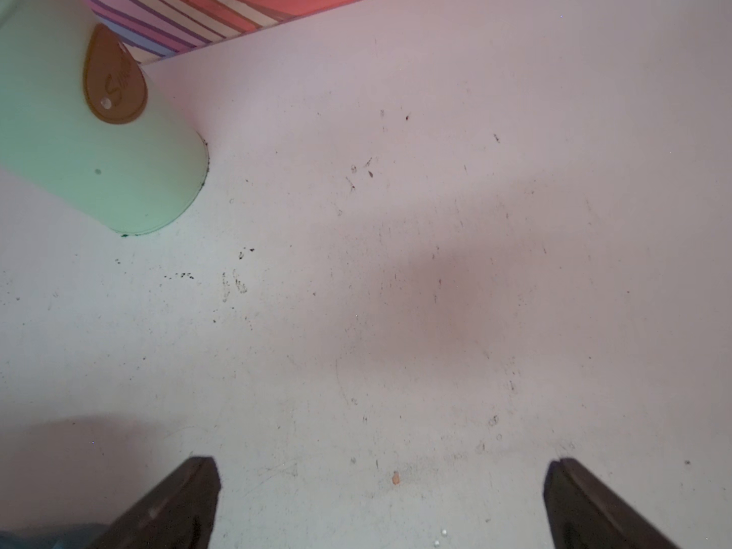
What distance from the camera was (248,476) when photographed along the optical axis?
0.210 metres

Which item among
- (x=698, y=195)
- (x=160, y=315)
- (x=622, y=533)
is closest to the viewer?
(x=622, y=533)

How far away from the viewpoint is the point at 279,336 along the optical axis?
23.8 centimetres

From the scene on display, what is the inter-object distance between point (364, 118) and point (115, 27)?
28.8cm

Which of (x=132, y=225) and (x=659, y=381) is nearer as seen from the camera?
(x=659, y=381)

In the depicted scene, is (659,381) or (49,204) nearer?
(659,381)

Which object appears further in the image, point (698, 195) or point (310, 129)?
point (310, 129)

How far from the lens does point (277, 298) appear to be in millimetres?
248

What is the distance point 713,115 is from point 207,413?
1.299ft

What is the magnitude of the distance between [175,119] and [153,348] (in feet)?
0.530

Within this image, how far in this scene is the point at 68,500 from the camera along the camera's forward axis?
0.755ft

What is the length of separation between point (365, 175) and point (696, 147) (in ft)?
0.759

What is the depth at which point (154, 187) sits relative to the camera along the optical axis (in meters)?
0.266

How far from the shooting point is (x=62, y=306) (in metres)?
0.287

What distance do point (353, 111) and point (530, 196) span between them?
16.0cm

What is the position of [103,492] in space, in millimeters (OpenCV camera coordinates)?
(-168, 132, 227)

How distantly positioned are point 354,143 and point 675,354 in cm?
25.4

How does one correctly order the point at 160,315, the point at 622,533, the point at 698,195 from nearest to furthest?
the point at 622,533 → the point at 698,195 → the point at 160,315

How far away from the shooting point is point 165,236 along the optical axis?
0.289m

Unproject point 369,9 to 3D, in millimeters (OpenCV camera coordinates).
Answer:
(4, -237, 335)

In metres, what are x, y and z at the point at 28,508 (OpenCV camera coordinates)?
(-0.221, 0.144, 0.234)

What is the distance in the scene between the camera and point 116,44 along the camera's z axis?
8.93 inches

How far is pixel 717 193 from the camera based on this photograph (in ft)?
0.677
